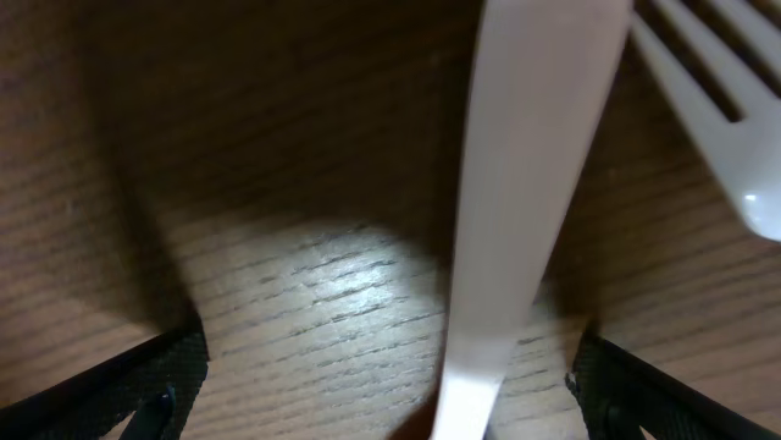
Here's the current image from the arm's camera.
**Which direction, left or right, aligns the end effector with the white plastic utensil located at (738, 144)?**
Should be right.

